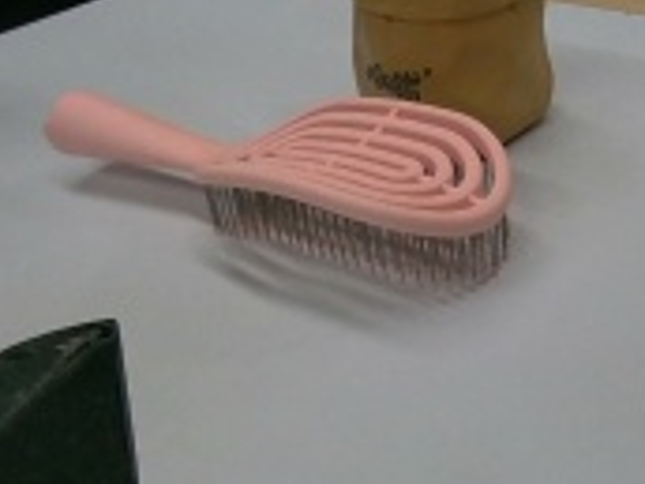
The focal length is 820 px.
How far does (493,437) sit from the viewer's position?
20.3cm

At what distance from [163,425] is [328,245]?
9.1cm

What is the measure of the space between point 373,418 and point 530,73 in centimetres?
16.6

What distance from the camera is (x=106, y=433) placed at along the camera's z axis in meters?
0.088

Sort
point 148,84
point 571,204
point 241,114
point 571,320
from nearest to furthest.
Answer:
point 571,320 < point 571,204 < point 241,114 < point 148,84

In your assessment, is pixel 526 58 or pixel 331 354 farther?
pixel 526 58

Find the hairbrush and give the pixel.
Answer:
(320,181)

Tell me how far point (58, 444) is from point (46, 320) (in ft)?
0.754

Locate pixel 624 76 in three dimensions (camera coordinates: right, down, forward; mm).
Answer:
(140, -77, 366)

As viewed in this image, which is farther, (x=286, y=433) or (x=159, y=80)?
(x=159, y=80)

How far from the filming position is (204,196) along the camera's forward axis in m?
0.354

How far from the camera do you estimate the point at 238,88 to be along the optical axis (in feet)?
1.489

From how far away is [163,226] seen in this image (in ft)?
1.111

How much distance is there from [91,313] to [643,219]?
0.193m

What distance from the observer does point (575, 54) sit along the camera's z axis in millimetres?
399

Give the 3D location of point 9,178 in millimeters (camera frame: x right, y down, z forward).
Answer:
(-144, -29, 412)

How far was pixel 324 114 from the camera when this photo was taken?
314mm

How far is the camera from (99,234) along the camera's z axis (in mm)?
346
